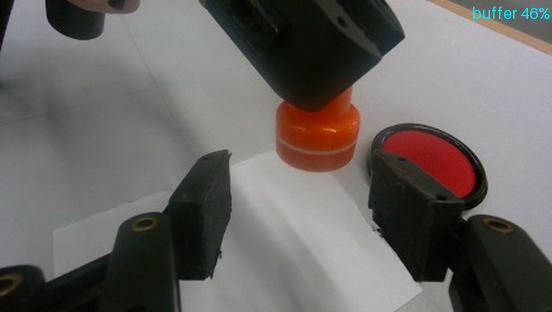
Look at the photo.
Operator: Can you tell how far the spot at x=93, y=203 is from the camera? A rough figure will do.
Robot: approx. 6 inches
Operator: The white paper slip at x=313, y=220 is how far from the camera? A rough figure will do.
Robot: approx. 6 inches
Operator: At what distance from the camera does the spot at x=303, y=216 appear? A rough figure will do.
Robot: approx. 6 inches
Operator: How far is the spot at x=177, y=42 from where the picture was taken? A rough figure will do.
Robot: approx. 10 inches
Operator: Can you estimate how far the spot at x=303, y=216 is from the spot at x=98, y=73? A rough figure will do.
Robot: approx. 8 inches
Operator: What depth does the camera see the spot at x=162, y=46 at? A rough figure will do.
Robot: approx. 10 inches
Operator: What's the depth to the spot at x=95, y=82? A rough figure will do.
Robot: approx. 9 inches
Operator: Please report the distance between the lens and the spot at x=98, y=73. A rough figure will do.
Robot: approx. 9 inches
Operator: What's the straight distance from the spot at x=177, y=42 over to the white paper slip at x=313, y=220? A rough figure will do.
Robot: approx. 8 inches
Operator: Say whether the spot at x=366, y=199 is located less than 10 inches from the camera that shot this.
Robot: yes
